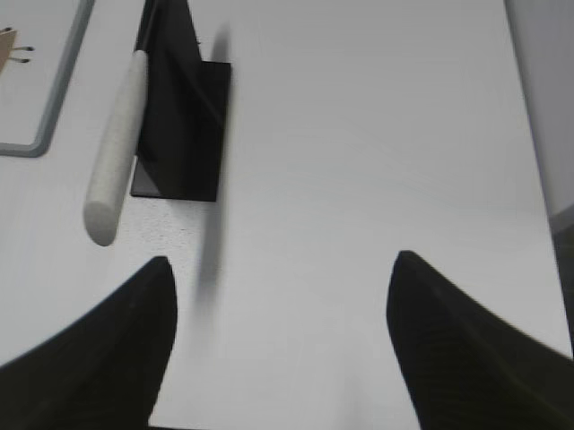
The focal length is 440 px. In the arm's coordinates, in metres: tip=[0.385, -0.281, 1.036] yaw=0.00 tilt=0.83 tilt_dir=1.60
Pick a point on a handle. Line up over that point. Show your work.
Handle: at (112, 167)
Where the gripper would land: (292, 354)
Gap right in the image ≈ -0.099 m
Gap up in the image ≈ 0.093 m
Image right, in the arm's axes = (cos(yaw), sin(yaw)) = (cos(0.00), sin(0.00)) = (1.000, 0.000)
Image up, in the arm's axes = (-sin(yaw), cos(yaw)) = (0.000, 1.000)
Move = gap right · image right + gap up · image up = -0.099 · (1.000, 0.000) + 0.093 · (0.000, 1.000) = (-0.099, 0.093) m
New position = tip + move = (0.385, -0.281) + (-0.099, 0.093) = (0.286, -0.188) m
Distance to move = √((-0.099)² + 0.093²) = 0.136 m
Lined up already (within 0.02 m)? 0.136 ≥ 0.02, so no
